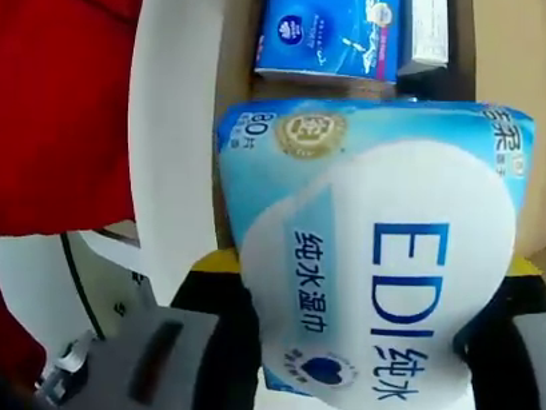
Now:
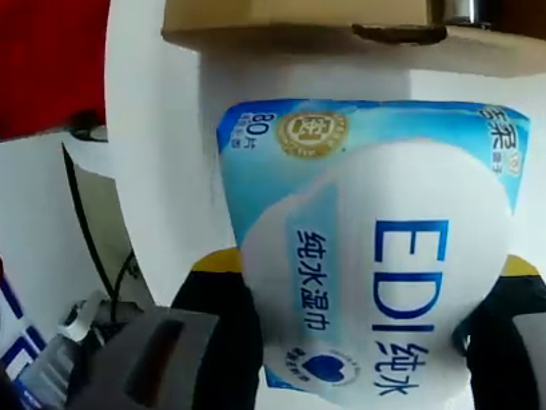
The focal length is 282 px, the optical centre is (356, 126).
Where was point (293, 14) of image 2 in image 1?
hidden
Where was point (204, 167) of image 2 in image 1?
hidden
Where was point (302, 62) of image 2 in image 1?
hidden
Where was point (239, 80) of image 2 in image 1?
hidden
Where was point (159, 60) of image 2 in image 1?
[188, 237]
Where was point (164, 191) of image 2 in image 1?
hidden
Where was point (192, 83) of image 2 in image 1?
hidden
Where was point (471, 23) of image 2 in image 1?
hidden
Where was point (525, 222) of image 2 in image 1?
hidden
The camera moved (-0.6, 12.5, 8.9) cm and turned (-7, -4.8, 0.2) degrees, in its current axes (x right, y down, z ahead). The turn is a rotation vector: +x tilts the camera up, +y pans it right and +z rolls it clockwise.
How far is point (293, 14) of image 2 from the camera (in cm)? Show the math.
Match in image 1: hidden, so can't triangulate
Estimated depth: about 15.8 cm
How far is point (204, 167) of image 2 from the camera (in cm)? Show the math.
Match in image 1: hidden, so can't triangulate
Estimated depth: about 16.9 cm
